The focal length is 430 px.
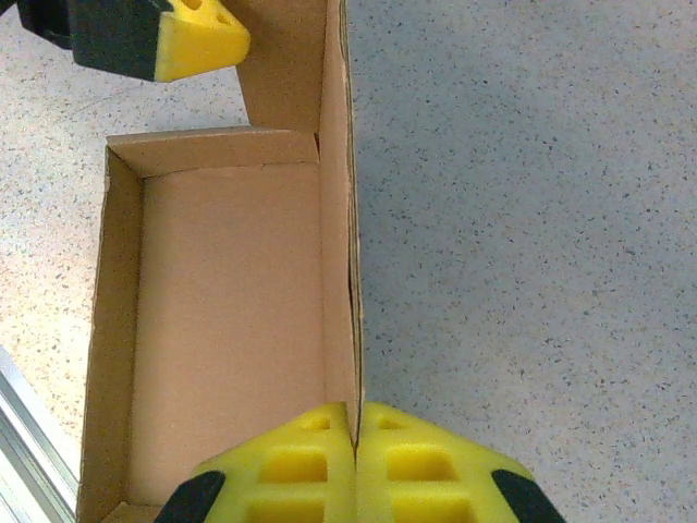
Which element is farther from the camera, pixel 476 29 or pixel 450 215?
pixel 476 29

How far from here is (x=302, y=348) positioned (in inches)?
12.65

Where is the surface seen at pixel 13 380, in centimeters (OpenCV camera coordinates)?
(-26.7, 9.1, 33.5)

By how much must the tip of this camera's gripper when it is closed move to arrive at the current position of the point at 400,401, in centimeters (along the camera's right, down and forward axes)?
(3.6, 6.7, 22.6)

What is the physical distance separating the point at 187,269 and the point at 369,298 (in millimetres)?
145

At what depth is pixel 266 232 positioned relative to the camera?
338 millimetres

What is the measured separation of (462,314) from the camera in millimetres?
329

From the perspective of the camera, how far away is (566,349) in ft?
1.049

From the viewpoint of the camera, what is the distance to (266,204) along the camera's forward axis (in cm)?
34.2

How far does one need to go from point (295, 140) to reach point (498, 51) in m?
0.200

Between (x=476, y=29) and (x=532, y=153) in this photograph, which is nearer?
(x=532, y=153)

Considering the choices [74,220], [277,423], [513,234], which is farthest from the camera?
[74,220]

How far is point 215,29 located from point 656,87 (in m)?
0.370

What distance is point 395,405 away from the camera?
318 mm

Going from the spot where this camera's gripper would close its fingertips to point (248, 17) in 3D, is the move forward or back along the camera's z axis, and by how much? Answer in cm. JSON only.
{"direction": "forward", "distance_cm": 9.1}

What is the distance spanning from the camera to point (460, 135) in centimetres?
35.7

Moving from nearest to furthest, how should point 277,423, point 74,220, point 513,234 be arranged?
point 277,423 → point 513,234 → point 74,220

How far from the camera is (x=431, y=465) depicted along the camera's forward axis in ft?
0.236

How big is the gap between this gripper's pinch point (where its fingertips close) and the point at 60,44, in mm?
195

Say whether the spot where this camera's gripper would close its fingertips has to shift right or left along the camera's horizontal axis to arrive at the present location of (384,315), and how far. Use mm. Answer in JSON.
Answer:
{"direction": "right", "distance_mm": 26}

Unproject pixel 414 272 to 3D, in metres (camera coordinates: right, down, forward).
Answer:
(0.051, 0.006, 0.337)

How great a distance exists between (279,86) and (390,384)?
0.219 meters

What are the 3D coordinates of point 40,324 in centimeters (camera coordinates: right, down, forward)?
(-25.3, 4.8, 34.5)

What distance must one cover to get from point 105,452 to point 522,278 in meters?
0.325

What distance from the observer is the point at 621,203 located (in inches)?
13.33

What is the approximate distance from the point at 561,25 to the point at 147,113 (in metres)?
0.374

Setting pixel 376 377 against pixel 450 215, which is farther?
pixel 450 215
